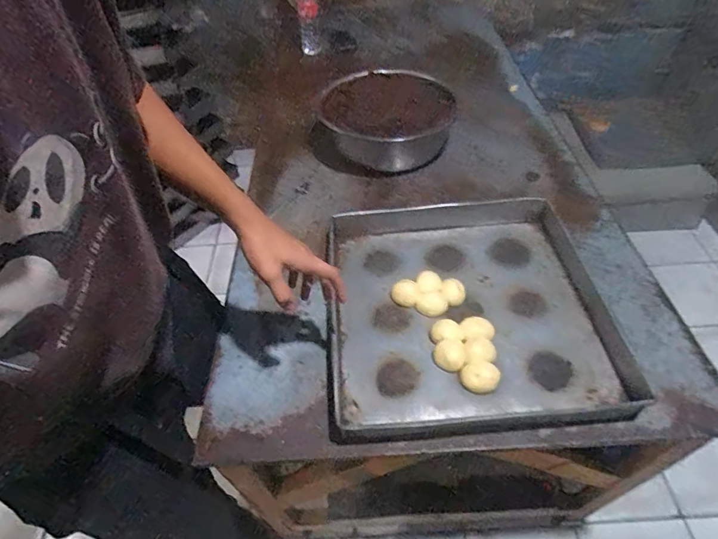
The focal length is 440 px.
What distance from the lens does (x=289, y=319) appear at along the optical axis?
2.632 feet

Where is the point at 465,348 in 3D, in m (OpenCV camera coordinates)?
(0.177, 0.131, 0.726)

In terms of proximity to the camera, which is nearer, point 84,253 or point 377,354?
point 84,253

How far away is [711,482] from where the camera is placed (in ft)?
4.11

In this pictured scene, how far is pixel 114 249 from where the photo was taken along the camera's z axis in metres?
0.37

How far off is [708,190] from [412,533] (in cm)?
179.8

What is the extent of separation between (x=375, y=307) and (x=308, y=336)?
0.14 m

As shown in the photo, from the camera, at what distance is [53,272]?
29.0 centimetres

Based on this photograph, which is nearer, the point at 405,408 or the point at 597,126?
the point at 405,408

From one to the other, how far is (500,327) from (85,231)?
661mm

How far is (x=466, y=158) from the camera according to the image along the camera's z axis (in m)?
1.10

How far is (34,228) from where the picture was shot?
0.27m

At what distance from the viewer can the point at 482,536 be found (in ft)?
3.96

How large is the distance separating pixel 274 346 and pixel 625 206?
6.390ft

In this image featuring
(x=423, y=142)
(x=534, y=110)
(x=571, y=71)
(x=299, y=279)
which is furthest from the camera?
(x=571, y=71)

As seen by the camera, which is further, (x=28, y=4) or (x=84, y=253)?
(x=84, y=253)

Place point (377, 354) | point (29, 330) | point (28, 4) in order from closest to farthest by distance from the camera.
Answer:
1. point (28, 4)
2. point (29, 330)
3. point (377, 354)

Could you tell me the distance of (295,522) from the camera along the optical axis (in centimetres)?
104.9

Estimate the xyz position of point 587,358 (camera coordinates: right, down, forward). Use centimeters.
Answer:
(37.2, 14.5, 71.4)

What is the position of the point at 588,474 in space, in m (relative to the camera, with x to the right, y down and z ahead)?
(0.431, 0.385, 0.820)

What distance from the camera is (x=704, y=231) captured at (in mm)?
1872

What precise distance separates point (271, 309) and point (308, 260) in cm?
25.8

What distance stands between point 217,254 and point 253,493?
53.39 inches
